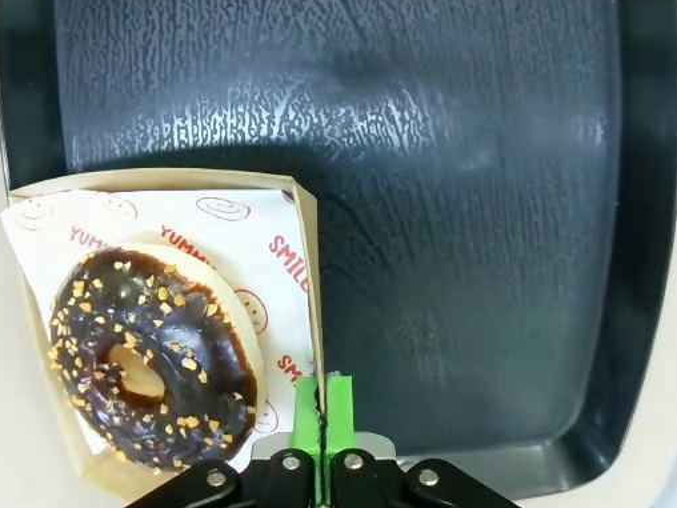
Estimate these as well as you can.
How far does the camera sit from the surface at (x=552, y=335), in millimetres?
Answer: ~219mm
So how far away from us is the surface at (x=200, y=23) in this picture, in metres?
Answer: ~0.175m
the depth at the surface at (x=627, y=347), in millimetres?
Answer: ~206mm
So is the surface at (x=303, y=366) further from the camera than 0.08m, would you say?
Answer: yes
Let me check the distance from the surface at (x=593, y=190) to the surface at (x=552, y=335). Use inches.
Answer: ~2.9in
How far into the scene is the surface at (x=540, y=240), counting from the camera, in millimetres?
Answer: ~204mm
